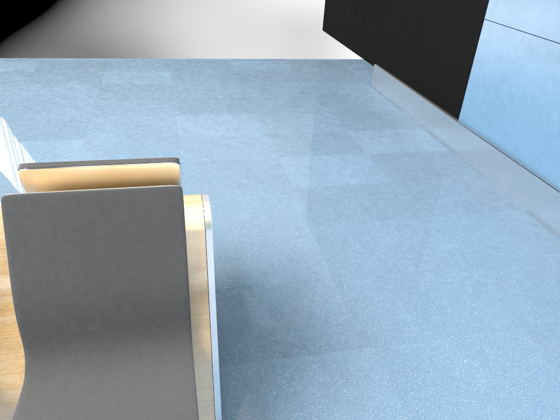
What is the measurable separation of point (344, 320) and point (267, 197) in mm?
1200

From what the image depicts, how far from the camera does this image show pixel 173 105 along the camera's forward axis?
4662mm

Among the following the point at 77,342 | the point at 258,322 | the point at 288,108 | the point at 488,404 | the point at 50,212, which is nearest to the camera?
the point at 50,212

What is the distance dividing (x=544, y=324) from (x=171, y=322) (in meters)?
1.80

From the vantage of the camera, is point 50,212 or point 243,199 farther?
point 243,199

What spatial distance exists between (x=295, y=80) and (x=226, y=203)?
293cm

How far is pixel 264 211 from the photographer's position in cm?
306

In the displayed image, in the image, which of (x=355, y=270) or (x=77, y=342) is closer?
(x=77, y=342)

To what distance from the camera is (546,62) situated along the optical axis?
3063mm

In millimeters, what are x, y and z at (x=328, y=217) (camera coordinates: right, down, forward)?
(304, 50, 3041)

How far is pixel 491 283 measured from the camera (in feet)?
8.43

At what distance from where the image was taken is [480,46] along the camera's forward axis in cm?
369

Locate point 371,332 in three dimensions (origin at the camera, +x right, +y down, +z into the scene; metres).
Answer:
(0.42, 0.56, 2.21)

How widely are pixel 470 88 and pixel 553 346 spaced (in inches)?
90.8

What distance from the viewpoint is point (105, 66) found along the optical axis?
5675mm

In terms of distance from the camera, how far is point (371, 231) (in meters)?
2.93

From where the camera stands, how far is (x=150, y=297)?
4.80 feet

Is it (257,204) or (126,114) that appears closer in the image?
(257,204)

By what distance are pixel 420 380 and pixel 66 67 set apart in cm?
522

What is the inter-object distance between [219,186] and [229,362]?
154 cm

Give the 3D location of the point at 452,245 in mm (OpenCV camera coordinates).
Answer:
(1016, 208, 2856)

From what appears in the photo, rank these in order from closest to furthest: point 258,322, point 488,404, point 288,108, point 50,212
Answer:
point 50,212, point 488,404, point 258,322, point 288,108

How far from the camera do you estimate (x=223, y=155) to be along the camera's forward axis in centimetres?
375
